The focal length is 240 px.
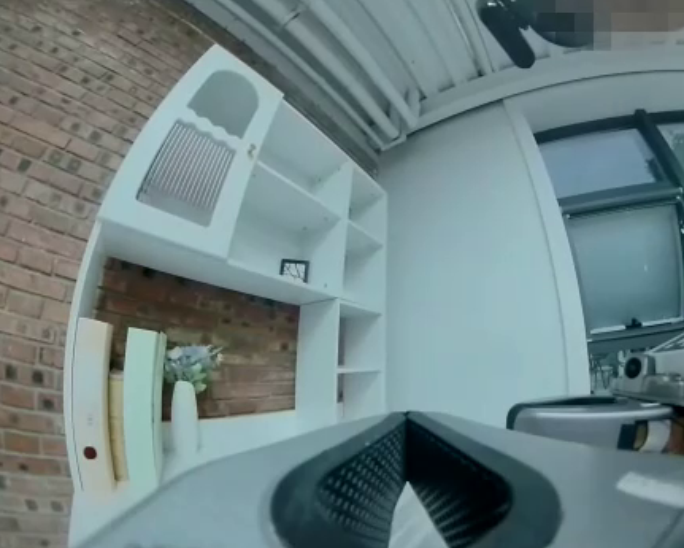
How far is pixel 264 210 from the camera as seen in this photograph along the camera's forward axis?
36.94 inches

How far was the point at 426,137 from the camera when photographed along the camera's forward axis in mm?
1617

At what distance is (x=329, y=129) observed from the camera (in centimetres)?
149.1

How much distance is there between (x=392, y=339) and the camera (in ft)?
4.191

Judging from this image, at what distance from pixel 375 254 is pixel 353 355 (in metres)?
0.487

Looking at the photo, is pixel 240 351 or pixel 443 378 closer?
pixel 240 351

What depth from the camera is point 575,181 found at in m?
1.051

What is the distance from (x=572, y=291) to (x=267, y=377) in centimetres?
134.0

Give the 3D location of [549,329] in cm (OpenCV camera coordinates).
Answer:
(88.5, 22.8, 76.6)

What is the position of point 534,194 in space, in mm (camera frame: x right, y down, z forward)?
(971, -449, 977)

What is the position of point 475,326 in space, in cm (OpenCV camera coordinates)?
(62.8, 24.6, 99.9)

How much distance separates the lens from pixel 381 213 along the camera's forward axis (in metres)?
1.218

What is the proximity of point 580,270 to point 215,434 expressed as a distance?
6.208ft

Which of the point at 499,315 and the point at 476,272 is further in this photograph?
the point at 476,272

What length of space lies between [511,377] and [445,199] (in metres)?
1.063

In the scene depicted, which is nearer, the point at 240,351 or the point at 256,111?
the point at 256,111

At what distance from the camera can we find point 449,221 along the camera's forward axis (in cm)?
126.9

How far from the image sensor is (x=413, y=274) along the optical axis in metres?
1.319

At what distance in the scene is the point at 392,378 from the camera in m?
1.200

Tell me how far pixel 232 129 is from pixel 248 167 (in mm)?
133

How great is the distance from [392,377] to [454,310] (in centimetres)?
49.7
